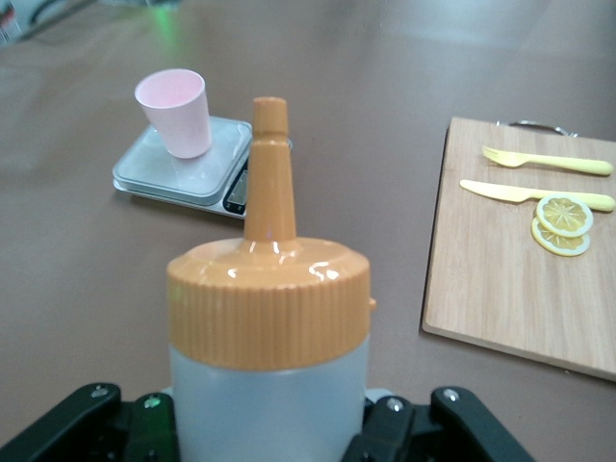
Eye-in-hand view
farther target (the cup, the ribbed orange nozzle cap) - the cup
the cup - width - 7 centimetres
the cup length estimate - 10 centimetres
